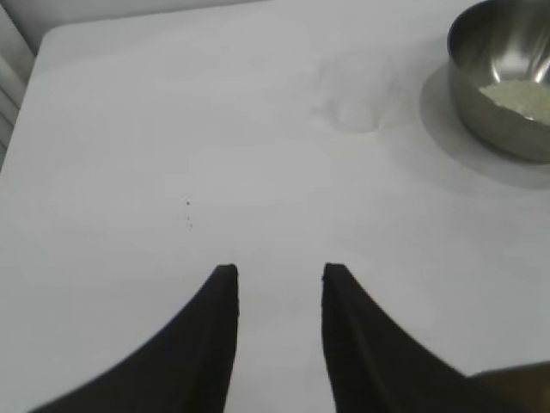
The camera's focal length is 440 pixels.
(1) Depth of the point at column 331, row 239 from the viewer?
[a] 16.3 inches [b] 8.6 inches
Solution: a
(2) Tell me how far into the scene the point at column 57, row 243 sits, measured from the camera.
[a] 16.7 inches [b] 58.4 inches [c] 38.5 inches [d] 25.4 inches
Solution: a
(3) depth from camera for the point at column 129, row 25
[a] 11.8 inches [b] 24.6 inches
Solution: b
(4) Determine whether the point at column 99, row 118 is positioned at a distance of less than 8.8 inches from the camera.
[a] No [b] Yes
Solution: a
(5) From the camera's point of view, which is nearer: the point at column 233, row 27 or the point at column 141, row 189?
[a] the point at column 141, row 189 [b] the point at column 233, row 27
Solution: a
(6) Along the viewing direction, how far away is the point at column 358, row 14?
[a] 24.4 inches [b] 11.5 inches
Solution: a
